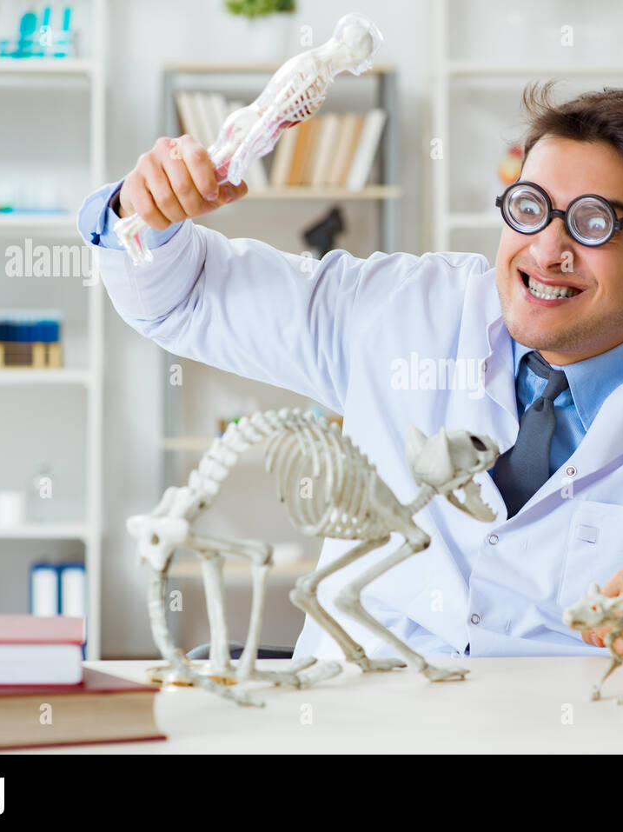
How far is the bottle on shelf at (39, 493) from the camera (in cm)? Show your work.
Endpoints: (42, 464), (41, 522)
Actual size ~ 18.8 cm
Size in pixels = sqrt((42 - 41)**2 + (522 - 464)**2) = 58 px
Focal length ~ 1170 px
Distance from the camera = focal length * actual size / size in pixels = 1170 * 18.8 / 58 = 379.2 cm
